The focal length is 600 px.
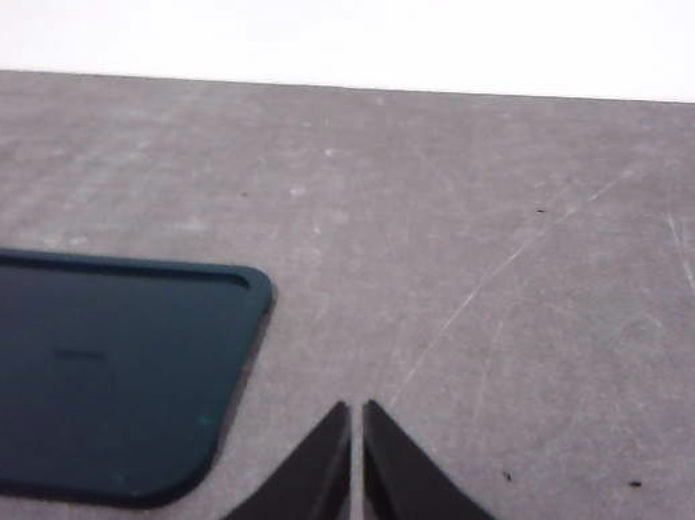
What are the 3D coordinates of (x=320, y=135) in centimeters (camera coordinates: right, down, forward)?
(-2.5, -11.9, 58.0)

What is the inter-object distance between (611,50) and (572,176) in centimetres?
24.1

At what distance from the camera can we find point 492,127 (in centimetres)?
60.8

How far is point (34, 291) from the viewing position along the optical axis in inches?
13.51

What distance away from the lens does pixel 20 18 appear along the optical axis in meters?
0.708

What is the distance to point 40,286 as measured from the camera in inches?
13.66

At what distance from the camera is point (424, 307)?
350 millimetres

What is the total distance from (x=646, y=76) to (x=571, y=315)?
1.478 ft

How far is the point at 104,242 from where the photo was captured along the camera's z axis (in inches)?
15.83

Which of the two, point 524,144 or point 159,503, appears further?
point 524,144

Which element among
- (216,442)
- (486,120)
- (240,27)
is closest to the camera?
(216,442)

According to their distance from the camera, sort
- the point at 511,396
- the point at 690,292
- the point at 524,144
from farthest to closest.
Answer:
the point at 524,144, the point at 690,292, the point at 511,396

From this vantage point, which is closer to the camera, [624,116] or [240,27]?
[624,116]

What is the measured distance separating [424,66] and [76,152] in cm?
38.2

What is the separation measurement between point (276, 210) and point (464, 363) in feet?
0.659

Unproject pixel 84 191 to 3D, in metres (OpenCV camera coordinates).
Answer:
(-0.201, -0.053, 0.468)

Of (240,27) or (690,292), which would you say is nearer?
(690,292)

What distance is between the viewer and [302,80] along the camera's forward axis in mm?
713

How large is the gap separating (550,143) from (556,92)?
14.8 centimetres

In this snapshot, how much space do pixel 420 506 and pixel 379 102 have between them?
2.040ft

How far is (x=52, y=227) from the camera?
1.373 feet

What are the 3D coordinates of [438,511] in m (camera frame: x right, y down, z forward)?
(0.012, 0.033, 0.079)

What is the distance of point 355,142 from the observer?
56.8 centimetres
